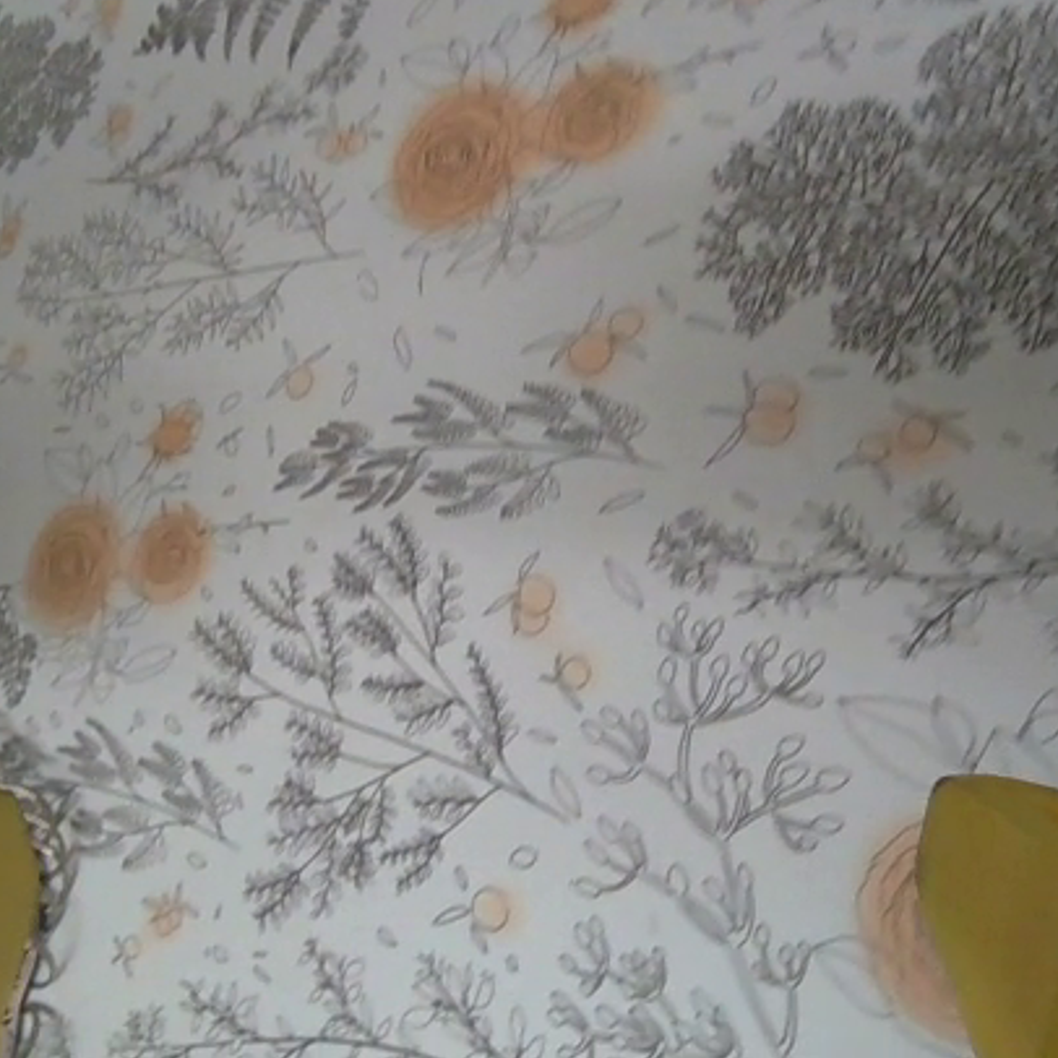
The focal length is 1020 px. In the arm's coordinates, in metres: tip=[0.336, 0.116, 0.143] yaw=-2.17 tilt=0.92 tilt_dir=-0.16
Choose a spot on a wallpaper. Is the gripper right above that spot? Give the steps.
Wallpaper: at (499, 366)
Spot straight below the gripper: (791, 823)
Gap right in the picture ≈ -0.058 m
Gap up in the picture ≈ 0.112 m
Picture right, in the arm's axes = (cos(yaw), sin(yaw)) = (cos(-2.17), sin(-2.17)) = (-0.564, -0.826)
Picture up, in the arm's axes = (-sin(yaw), cos(yaw)) = (0.826, -0.564)
Move = gap right × picture right + gap up × picture up = -0.058 × (-0.564, -0.826) + 0.112 × (0.826, -0.564) = (0.125, -0.015) m
Goal = tip + move = (0.336, 0.116) + (0.125, -0.015) = (0.461, 0.101) m
Length of the move = √(0.125² + (-0.015)²) = 0.126 m
Lined up (within 0.02 m)? 0.126 ≥ 0.02, so no
